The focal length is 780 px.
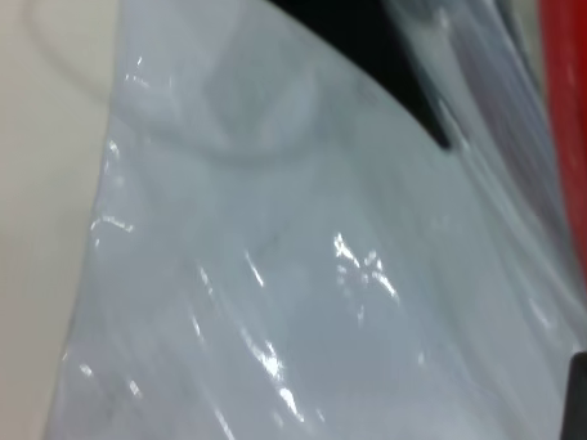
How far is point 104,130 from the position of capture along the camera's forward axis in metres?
0.30

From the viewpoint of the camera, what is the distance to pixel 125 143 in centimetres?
29.7

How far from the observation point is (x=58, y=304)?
29.3cm

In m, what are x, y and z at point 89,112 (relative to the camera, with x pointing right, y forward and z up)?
(-0.077, 0.302, 0.041)

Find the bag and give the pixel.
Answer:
[310, 337]

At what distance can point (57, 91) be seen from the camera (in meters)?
0.31

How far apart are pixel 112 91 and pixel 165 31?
3.1 cm

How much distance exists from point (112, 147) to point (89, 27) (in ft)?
0.16

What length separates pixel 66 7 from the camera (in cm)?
31.0

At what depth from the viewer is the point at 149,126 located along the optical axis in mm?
294

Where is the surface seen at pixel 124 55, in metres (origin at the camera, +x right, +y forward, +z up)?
(-0.064, 0.301, 0.063)

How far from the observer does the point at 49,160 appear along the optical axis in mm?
303

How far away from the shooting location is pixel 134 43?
0.30 metres
